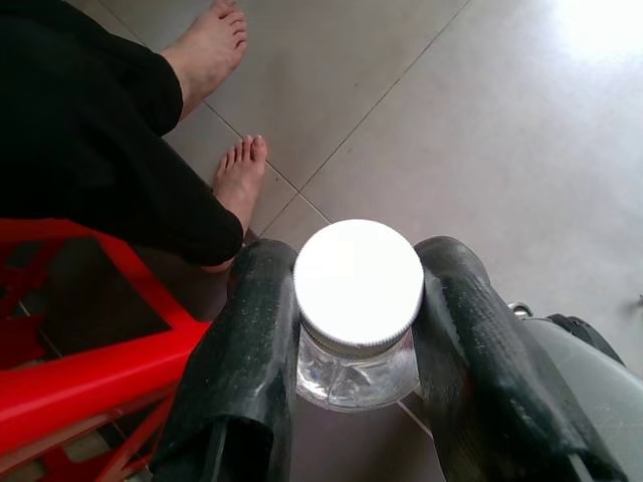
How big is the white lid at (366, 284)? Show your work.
Physical size ≈ 2.6 cm
Opposite edges: (294, 284), (423, 284)
Apparent size = 423 - 294 = 129 px
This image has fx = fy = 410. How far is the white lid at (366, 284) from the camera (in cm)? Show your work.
Depth = focal length * physical size / apparent size = 410 * 2.6 / 129 = 8.3 cm
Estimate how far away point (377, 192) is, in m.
0.64
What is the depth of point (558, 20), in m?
0.60
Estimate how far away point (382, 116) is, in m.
0.65
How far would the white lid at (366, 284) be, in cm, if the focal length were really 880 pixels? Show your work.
Depth = focal length * physical size / apparent size = 880 * 2.6 / 129 = 17.7 cm
